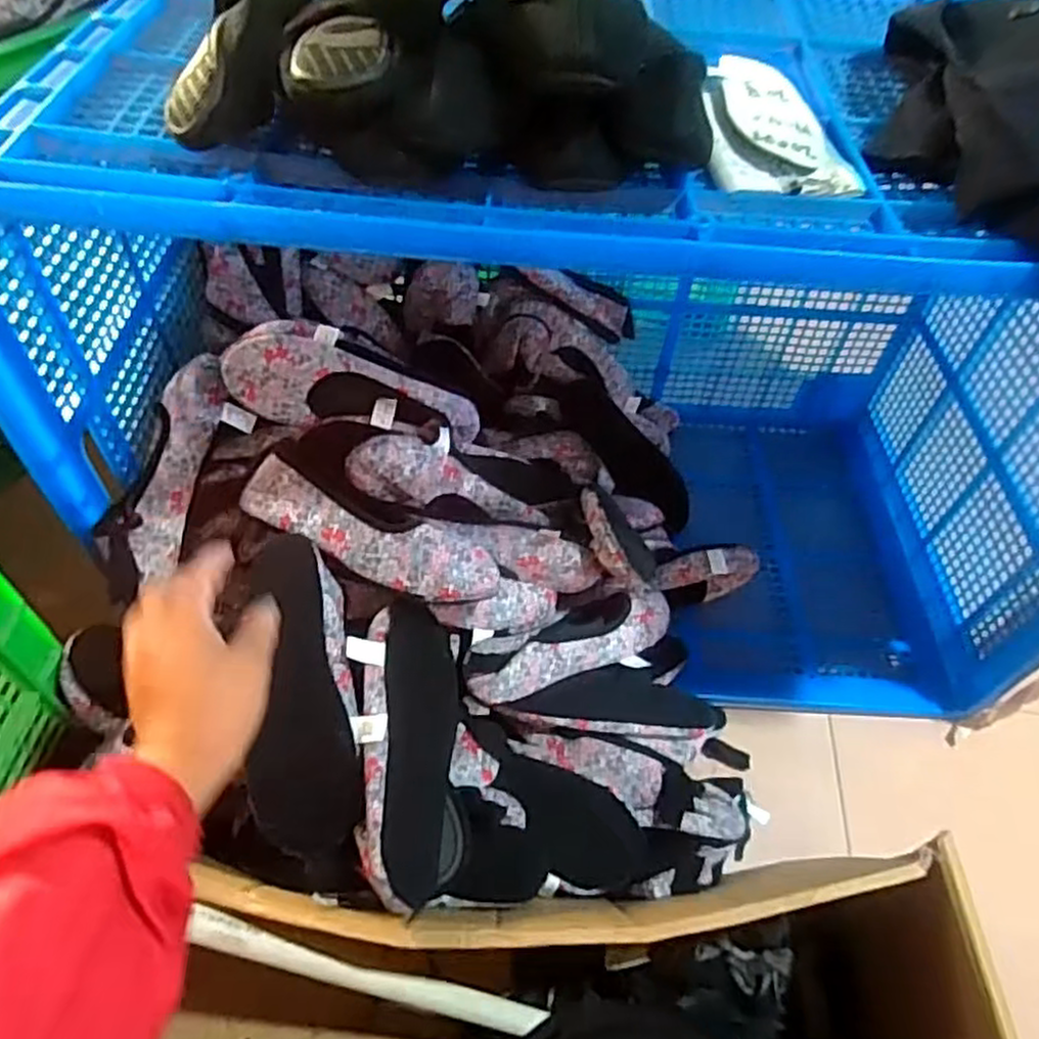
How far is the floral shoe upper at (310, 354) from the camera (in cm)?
75.4
